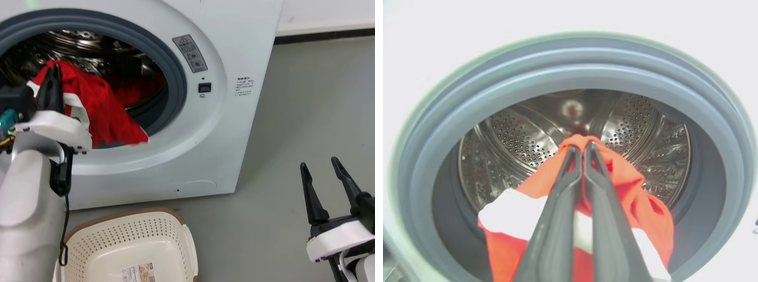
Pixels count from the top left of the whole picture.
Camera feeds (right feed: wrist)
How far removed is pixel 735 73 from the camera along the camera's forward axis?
5.02 inches

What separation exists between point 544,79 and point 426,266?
10.00 inches

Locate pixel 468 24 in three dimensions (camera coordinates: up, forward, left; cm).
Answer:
(7.2, 12.1, 6.3)

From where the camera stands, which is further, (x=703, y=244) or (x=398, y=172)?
(x=703, y=244)

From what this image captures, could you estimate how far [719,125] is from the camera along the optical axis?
0.144 metres

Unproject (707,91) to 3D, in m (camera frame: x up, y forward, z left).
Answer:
(0.036, 0.132, -0.102)

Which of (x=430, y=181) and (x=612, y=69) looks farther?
(x=430, y=181)

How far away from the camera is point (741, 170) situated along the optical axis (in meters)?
0.163

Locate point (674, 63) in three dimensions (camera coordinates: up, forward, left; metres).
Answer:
(0.054, 0.125, -0.071)

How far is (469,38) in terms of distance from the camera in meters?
0.125

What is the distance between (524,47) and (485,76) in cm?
3.4

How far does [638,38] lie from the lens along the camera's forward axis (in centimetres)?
12.1

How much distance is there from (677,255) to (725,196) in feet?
0.384

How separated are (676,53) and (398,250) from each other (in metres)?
0.324

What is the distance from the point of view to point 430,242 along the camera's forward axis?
0.671 feet

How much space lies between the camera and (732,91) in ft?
0.440

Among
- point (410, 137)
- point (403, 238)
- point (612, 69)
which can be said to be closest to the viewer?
point (612, 69)

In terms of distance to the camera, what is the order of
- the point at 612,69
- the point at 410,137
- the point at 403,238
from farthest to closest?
1. the point at 403,238
2. the point at 410,137
3. the point at 612,69

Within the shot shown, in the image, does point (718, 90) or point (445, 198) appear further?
point (445, 198)

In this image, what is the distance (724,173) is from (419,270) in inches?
13.75

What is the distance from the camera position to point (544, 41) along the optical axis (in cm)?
12.5

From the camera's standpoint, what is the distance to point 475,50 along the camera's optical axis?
0.128m
